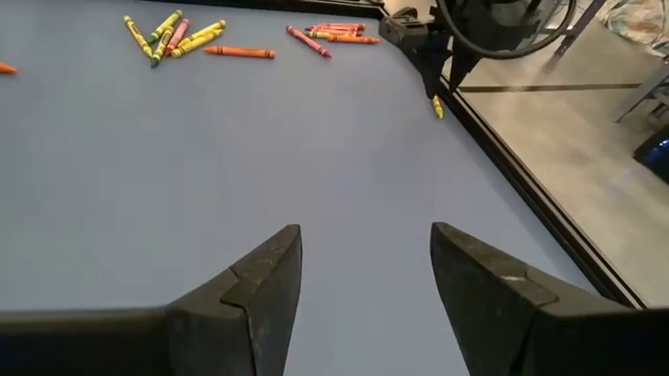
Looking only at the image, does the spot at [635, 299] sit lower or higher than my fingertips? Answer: lower
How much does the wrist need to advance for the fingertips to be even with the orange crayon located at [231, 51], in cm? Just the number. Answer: 37.6
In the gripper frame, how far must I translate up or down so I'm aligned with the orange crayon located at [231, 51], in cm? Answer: up 6.4
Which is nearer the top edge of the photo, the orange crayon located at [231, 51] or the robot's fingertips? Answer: the orange crayon located at [231, 51]
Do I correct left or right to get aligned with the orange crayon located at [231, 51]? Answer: left
